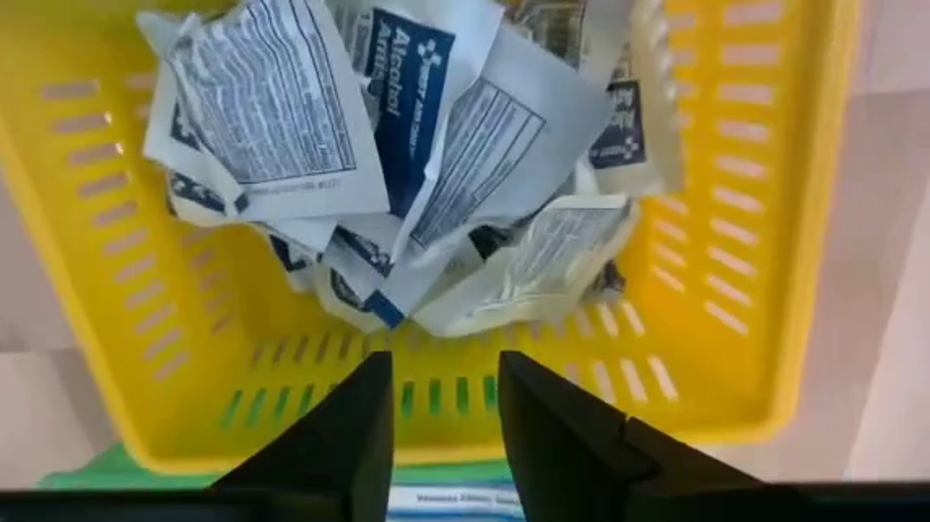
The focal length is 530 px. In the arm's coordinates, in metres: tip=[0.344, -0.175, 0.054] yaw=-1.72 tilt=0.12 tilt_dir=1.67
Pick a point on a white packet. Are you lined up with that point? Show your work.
White packet: pixel (527, 287)
Where the gripper would land: (461, 328)
Gap right in the image ≈ 0.016 m
Gap up in the image ≈ 0.008 m
Image right, in the arm's axes = (cos(yaw), sin(yaw)) = (cos(-1.72), sin(-1.72)) = (-0.149, -0.989)
Image up, in the arm's axes = (-sin(yaw), cos(yaw)) = (0.989, -0.149)
Move = gap right * image right + gap up * image up = 0.016 * (-0.149, -0.989) + 0.008 * (0.989, -0.149) = (0.006, -0.017) m
New position = tip + move = (0.344, -0.175) + (0.006, -0.017) = (0.350, -0.192) m
Length of the move = sqrt(0.006^2 + (-0.017)^2) = 0.018 m
Lined up (within 0.02 m)? 0.018 < 0.02, so yes
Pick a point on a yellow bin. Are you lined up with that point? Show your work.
Yellow bin: pixel (217, 350)
Where the gripper would land: (461, 328)
Gap right in the image ≈ -0.072 m
Gap up in the image ≈ -0.018 m
Image right, in the arm's axes = (cos(yaw), sin(yaw)) = (cos(-1.72), sin(-1.72)) = (-0.149, -0.989)
Image up, in the arm's axes = (-sin(yaw), cos(yaw)) = (0.989, -0.149)
Move = gap right * image right + gap up * image up = -0.072 * (-0.149, -0.989) + (-0.018) * (0.989, -0.149) = (-0.007, 0.074) m
New position = tip + move = (0.344, -0.175) + (-0.007, 0.074) = (0.337, -0.101) m
Length of the move = sqrt((-0.007)^2 + 0.074^2) = 0.074 m
Lined up (within 0.02 m)? 0.074 >= 0.02, so no
